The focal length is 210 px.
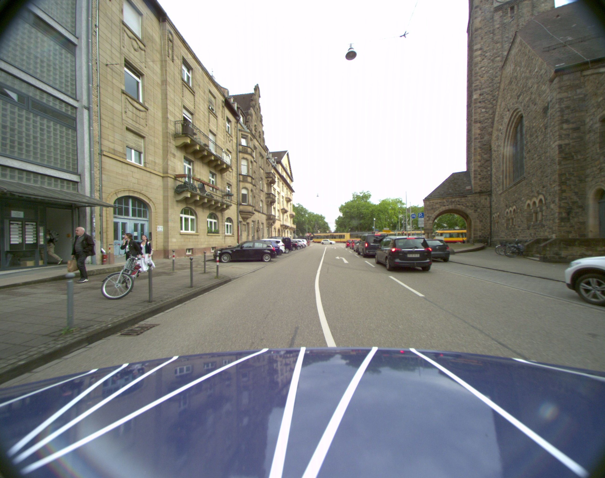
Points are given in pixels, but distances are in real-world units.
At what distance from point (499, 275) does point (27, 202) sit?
1893 centimetres

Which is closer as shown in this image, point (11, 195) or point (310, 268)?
point (11, 195)

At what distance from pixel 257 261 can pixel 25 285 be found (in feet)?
31.4

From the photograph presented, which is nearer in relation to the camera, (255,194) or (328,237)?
(255,194)

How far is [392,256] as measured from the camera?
30.5ft

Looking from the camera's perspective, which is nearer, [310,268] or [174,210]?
[310,268]

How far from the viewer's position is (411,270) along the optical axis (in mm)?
8986

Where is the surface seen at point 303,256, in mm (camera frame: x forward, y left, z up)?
(20730, 11, -1440)

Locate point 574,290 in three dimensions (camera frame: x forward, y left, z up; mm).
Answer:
(4750, -6049, -1092)

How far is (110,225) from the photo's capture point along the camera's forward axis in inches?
411

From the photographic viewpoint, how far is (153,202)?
42.6 feet

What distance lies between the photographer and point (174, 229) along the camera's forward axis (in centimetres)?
1416

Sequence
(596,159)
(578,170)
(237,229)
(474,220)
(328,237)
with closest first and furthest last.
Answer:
(596,159) < (578,170) < (237,229) < (474,220) < (328,237)

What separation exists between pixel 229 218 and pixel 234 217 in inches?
30.5

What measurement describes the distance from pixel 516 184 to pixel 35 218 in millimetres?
29981

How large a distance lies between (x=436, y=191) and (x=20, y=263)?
125 ft

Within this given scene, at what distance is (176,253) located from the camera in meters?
14.4

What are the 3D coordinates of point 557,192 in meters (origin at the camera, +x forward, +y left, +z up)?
(12.04, -14.40, 2.78)

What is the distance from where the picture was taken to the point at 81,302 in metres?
5.34

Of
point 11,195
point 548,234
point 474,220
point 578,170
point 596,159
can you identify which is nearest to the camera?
point 11,195

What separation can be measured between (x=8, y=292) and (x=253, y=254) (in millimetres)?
9686

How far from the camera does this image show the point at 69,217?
9.44 meters

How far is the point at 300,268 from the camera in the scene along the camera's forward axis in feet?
40.3
